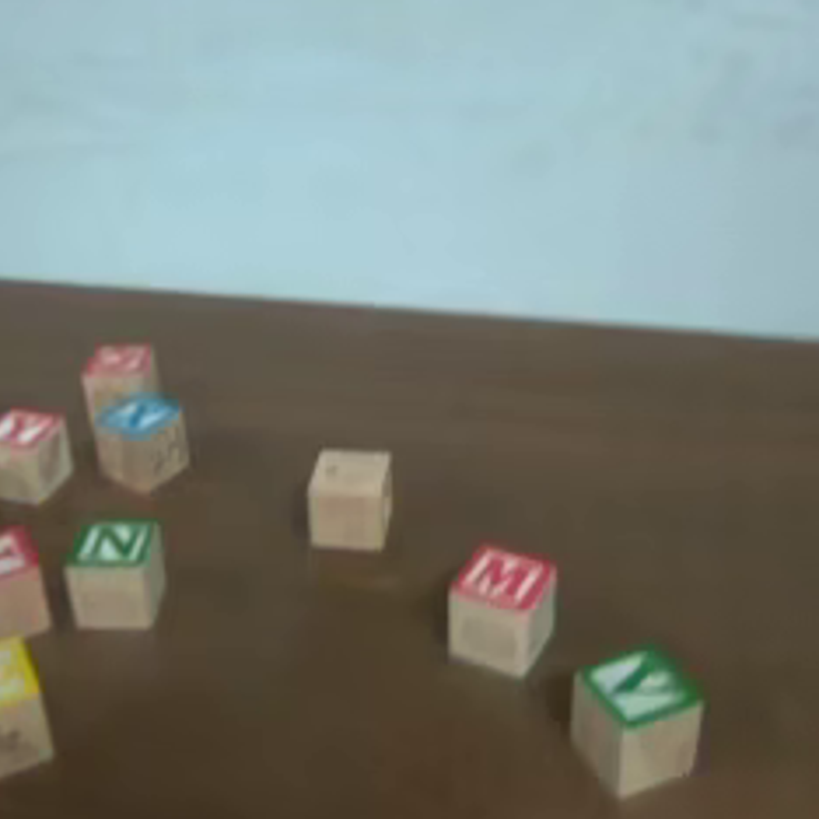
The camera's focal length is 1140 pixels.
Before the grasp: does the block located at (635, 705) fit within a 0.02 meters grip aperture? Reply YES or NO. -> NO
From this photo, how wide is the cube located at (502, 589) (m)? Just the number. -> 0.037
